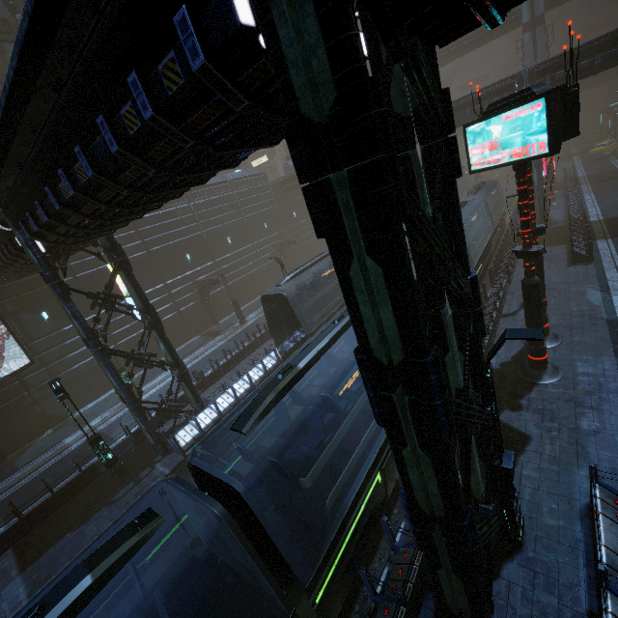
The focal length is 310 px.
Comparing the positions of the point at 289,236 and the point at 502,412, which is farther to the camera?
the point at 289,236

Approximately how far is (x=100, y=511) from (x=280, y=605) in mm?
11114

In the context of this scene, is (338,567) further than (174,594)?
Yes

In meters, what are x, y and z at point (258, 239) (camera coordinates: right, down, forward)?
(-6.21, -8.46, 37.84)

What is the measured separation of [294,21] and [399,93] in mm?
2564

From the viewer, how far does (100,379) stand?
24500 mm

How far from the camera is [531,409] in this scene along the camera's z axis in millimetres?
10547

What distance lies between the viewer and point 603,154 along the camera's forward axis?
48531 millimetres

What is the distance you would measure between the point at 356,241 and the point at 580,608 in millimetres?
8563

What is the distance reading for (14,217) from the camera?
410 inches

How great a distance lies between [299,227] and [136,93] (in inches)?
1566

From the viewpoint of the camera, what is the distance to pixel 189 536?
1166cm

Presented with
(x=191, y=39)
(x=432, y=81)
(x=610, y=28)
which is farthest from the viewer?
(x=610, y=28)

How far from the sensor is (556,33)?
7969cm

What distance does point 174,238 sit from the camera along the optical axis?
29.3m

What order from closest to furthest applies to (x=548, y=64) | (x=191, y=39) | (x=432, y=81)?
(x=191, y=39) < (x=432, y=81) < (x=548, y=64)

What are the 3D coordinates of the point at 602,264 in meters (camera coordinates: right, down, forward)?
(16.94, -2.60, 17.86)

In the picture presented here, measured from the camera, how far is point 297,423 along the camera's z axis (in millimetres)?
8828

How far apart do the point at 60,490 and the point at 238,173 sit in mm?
33248

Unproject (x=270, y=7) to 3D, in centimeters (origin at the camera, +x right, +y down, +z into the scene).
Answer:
(-36, -286, 293)

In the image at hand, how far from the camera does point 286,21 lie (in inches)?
114

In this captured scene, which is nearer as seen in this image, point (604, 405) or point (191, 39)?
point (191, 39)

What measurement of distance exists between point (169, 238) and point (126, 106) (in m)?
26.4
